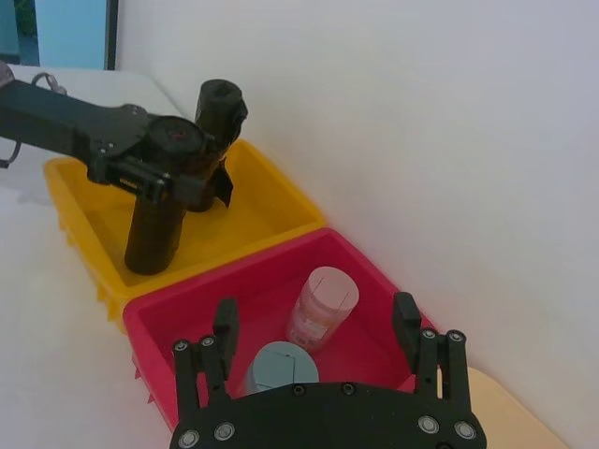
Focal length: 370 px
farther from camera: point [154, 156] or point [46, 153]? point [46, 153]
What's the z-distance of point [59, 33] from the camera in cm? Leave out the unit. 130.0
Which one is more in the foreground, point [499, 111] or point [432, 254]? point [499, 111]
what depth is point [213, 147] at
Measure in cm. Leave out the unit. 30.4
Quick one: depth of point [470, 277] in cm? Leave out the unit. 33.9
how far is point [154, 156] from point [46, 153] in real life
Measure in cm. Leave out the unit. 25.3
